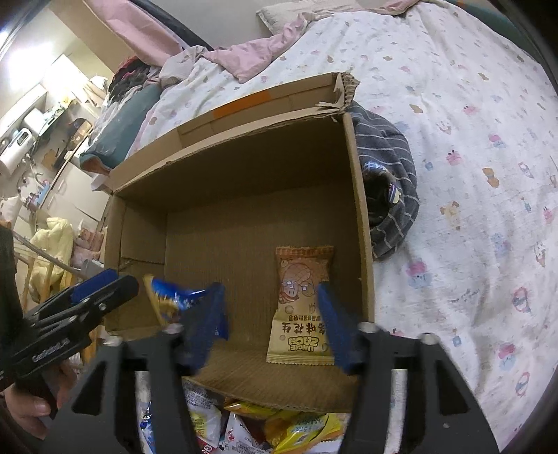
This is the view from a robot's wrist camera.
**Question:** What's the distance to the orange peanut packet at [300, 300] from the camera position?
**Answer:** Roughly 7.2 inches.

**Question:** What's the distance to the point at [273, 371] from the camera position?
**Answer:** Roughly 5.8 inches.

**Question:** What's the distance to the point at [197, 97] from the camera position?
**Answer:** Roughly 20.2 inches.

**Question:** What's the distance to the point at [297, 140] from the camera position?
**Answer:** Roughly 5.8 inches.

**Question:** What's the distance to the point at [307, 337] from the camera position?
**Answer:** Roughly 6.5 inches.

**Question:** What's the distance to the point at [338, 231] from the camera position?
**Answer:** Roughly 7.9 inches.

